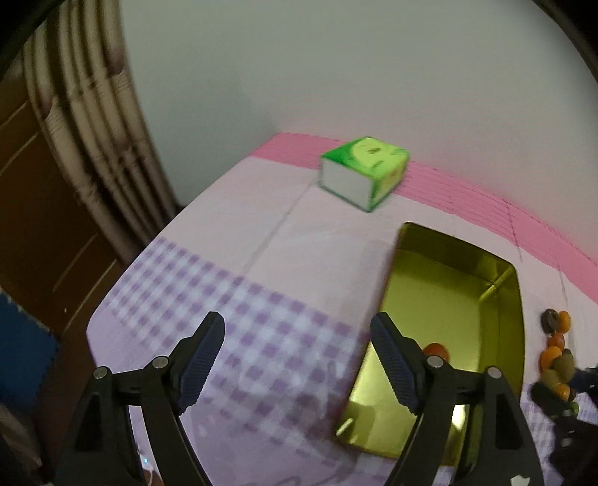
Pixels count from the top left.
Prompt: Depth to pixel <384, 252>, please. Roughly is fine.
Response: 0.28 metres

Prompt: Depth to pixel <280, 71>, please. Roughly is fine.
Response: 0.40 metres

Prompt: Depth to pixel <480, 339>, please. Roughly is fine.
Response: 0.19 metres

Prompt: Depth to pixel <311, 406>, please. Roughly is fine.
Response: 0.17 metres

Prompt: Depth to pixel <345, 164>, please. Roughly is fine.
Response: 0.30 metres

